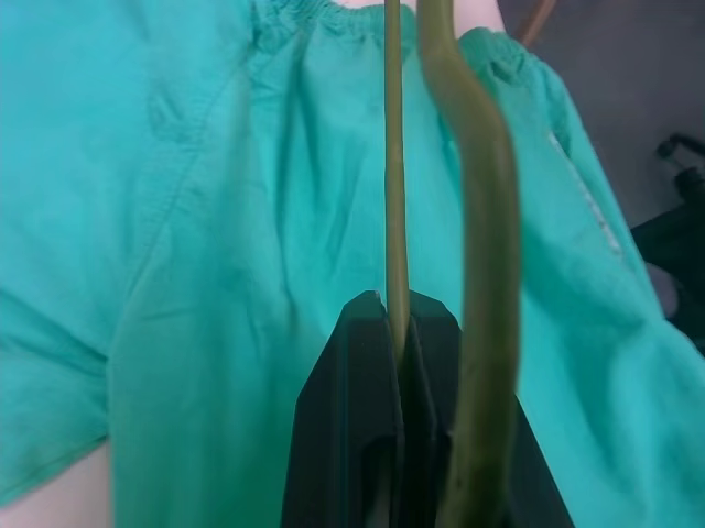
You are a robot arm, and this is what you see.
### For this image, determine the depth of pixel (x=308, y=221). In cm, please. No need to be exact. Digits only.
17

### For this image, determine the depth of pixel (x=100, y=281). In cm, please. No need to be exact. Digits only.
14

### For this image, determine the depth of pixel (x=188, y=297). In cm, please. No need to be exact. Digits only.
15

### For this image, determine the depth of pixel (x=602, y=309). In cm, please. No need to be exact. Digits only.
17

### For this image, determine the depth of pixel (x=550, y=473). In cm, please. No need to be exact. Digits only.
6

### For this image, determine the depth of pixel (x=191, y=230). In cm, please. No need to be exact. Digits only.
16

